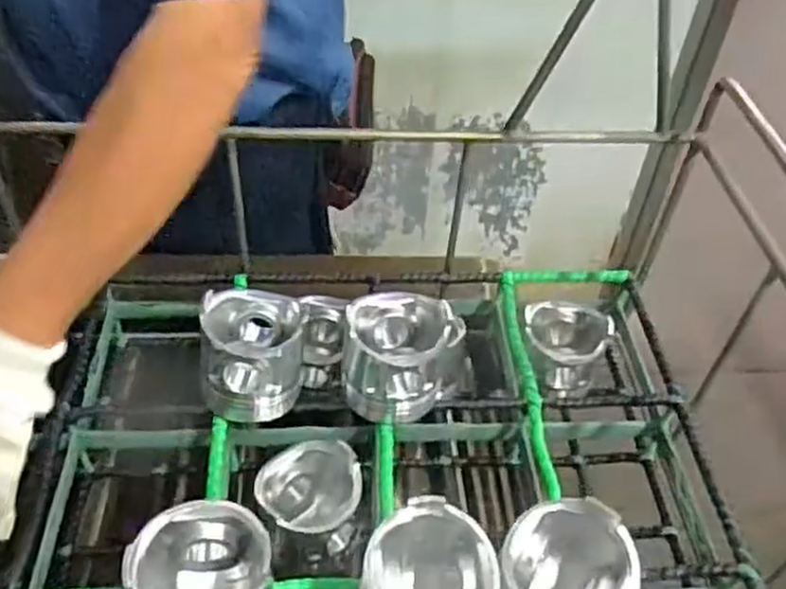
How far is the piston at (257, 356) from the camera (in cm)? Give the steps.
Edges: (250, 289), (250, 423)
Real span ≈ 11.0 cm
Span in the image = 423 − 289 = 134 px
Focal length ≈ 750 px
Depth = focal length × real span / span in the image = 750 × 11.0 / 134 = 61.6 cm
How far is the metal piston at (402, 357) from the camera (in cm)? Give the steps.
Edges: (399, 291), (399, 423)
Real span ≈ 10.9 cm
Span in the image = 423 − 291 = 132 px
Depth = focal length × real span / span in the image = 750 × 10.9 / 132 = 61.9 cm
